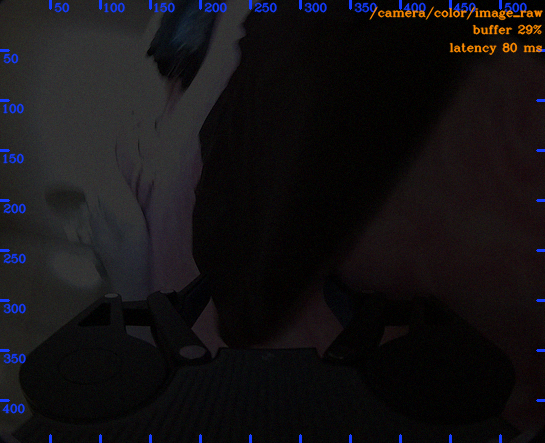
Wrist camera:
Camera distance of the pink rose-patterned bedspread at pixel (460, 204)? 3.6 in.
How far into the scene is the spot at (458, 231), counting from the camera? 3.6 in.
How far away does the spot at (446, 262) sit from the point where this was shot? 3.8 in.
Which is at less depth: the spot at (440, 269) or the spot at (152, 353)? The spot at (152, 353).
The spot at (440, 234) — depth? 3.9 in.
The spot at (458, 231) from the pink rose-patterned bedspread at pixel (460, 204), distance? 0.5 in.
